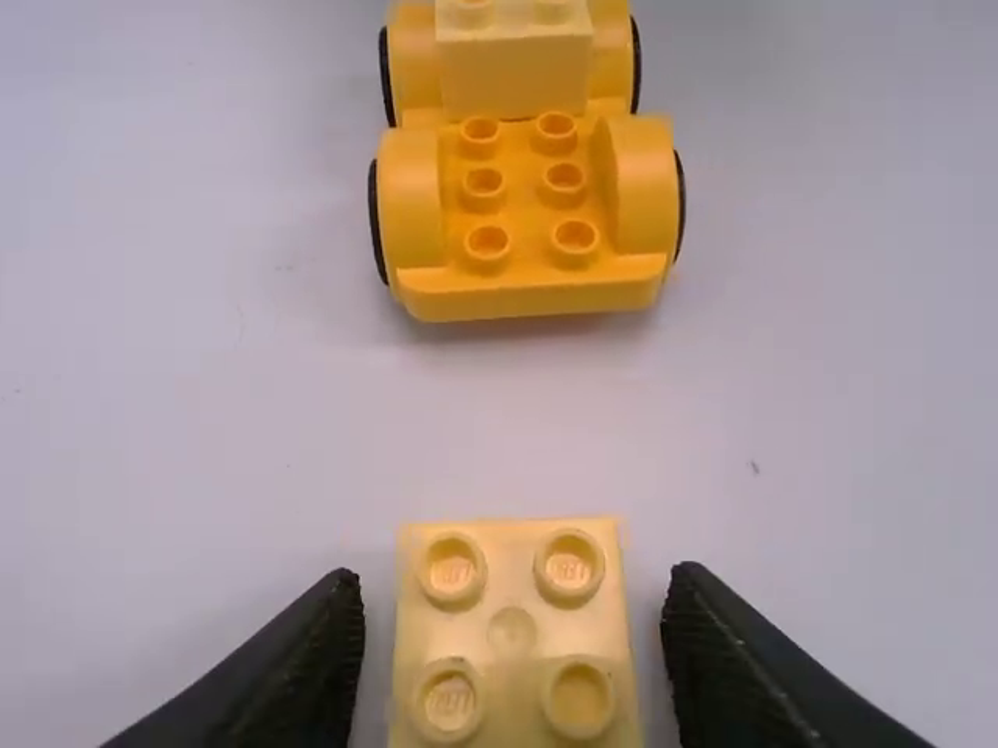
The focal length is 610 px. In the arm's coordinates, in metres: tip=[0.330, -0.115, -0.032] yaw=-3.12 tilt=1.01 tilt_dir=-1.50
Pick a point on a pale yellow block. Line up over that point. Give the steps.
Pale yellow block: pixel (513, 631)
Going straight down, the gripper lands at: (515, 600)
Offset right in the image: about 0.001 m
Offset up in the image: about -0.007 m
Image right, in the arm's axes = (cos(yaw), sin(yaw)) = (cos(-3.12), sin(-3.12)) = (-1.000, -0.022)
Image up, in the arm's axes = (-sin(yaw), cos(yaw)) = (0.022, -1.000)
Move = offset right * image right + offset up * image up = 0.001 * (-1.000, -0.022) + (-0.007) * (0.022, -1.000) = (-0.001, 0.007) m
Target = tip + move = (0.330, -0.115) + (-0.001, 0.007) = (0.329, -0.108) m
Distance to move = sqrt((-0.001)^2 + 0.007^2) = 0.007 m
Lined up before moving (within 0.02 m)? 0.007 < 0.02, so yes
